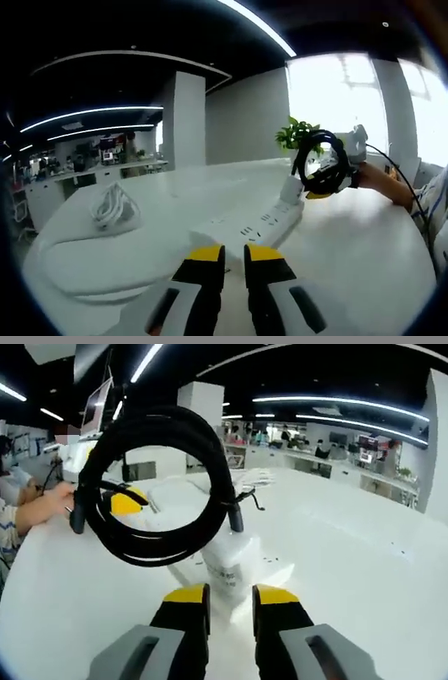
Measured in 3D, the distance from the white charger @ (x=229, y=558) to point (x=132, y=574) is 0.135 metres.
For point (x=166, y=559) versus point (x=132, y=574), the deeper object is point (x=132, y=574).
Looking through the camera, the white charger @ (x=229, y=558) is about 0.113 metres away.
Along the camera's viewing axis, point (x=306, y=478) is 0.778 metres out.
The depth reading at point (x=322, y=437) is 3.960 metres.
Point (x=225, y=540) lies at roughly 0.121 metres from the camera.
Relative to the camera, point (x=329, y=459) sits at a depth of 2.280 metres.
